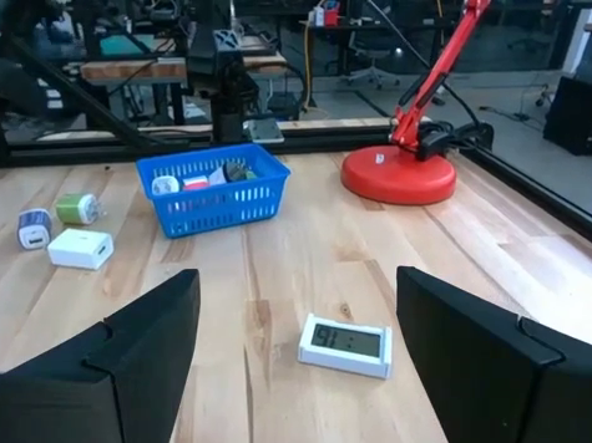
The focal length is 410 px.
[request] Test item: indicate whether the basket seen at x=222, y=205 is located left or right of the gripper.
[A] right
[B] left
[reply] B
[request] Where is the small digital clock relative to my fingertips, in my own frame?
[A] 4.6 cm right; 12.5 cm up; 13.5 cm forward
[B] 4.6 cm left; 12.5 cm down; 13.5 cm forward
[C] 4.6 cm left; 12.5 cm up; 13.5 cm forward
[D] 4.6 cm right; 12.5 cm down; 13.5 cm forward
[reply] D
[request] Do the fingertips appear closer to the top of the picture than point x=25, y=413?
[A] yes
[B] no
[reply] A
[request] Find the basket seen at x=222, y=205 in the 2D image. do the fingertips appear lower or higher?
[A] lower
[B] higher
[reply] A
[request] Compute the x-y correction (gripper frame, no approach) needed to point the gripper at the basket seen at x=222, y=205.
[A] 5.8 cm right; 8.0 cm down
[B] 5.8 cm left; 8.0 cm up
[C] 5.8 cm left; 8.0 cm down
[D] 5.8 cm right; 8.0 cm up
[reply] C
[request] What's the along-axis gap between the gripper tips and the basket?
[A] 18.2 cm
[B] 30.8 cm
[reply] B
